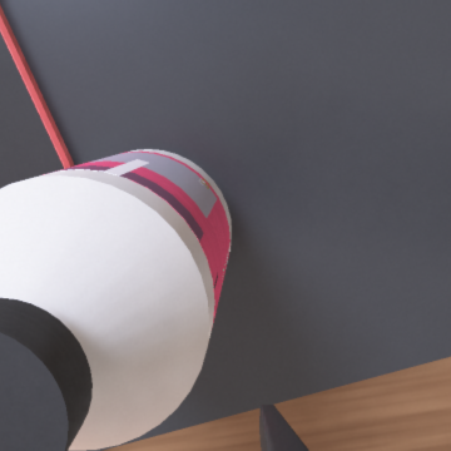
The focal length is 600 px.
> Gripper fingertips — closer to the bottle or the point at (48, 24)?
The bottle
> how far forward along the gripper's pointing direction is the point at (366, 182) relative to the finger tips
Around 11.7 centimeters
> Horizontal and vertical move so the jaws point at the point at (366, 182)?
8.0 centimeters to the right and 3.9 centimeters up
